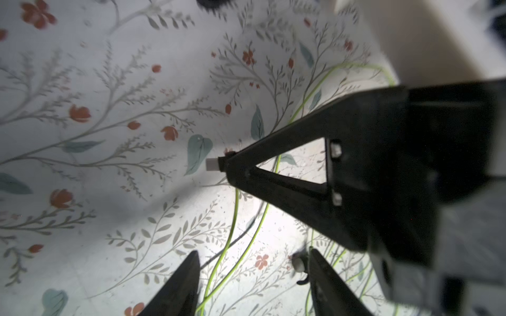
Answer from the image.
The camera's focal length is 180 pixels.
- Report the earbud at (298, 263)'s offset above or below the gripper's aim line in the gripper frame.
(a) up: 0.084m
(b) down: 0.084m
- b
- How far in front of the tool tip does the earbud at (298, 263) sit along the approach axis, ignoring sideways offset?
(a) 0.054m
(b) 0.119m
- a
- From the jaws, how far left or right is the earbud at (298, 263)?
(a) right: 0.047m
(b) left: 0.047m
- a
